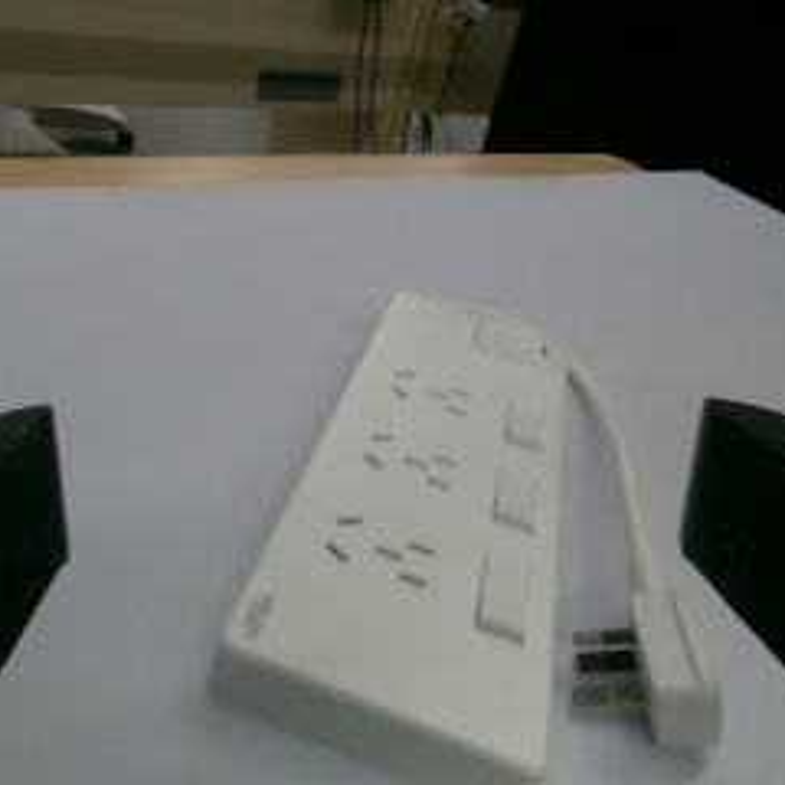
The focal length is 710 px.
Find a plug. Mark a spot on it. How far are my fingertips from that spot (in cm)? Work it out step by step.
Where the fingertips would meet: pixel (358, 440), depth ≈ 11.4 cm
Plug: pixel (655, 652), depth ≈ 19.4 cm
Ahead = object depth - fingertip depth = 19.4 - 11.4 = 8.0 cm
Right of the fingertips ≈ 8.9 cm
Down from the fingertips ≈ 6.4 cm
Straight-line distance = √(ahead² + right² + down²) = √(8.0² + 8.9² + 6.4²) = 13.6 cm
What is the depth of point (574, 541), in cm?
26.5
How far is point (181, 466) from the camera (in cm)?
26.0
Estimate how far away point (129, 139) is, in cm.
203.6
